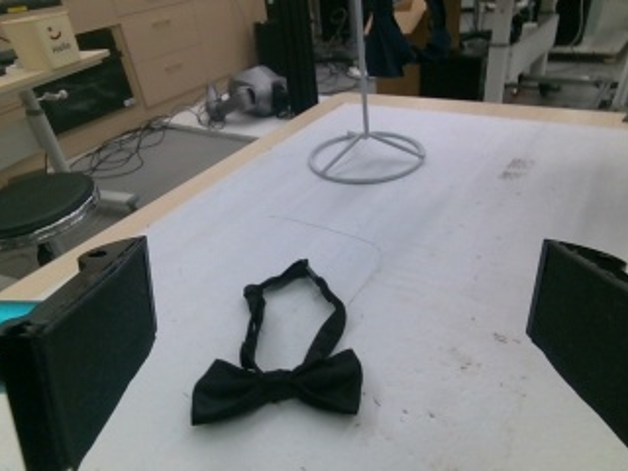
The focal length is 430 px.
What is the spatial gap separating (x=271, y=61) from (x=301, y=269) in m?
3.067

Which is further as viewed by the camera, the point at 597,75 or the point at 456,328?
the point at 597,75

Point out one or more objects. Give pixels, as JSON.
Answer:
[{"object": "bow tie", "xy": [279, 377]}]

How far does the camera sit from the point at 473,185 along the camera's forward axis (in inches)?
17.06

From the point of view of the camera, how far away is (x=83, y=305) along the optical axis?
6.1 centimetres

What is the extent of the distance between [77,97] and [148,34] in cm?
60.1

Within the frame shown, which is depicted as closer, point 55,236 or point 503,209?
point 503,209

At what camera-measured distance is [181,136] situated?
2.532m

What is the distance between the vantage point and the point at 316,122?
2.064 feet

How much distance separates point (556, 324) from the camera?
79 mm

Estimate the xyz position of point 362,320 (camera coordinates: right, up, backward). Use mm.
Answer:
(33, -59, -298)

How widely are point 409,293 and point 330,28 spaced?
3500 mm

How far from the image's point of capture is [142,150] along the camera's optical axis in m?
2.428

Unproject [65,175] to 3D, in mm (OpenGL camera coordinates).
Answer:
(-698, 168, -1166)

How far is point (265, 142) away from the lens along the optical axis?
641mm

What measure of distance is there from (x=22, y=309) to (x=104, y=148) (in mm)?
2800

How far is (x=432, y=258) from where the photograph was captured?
0.346 metres

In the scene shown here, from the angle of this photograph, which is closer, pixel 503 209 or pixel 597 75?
pixel 503 209
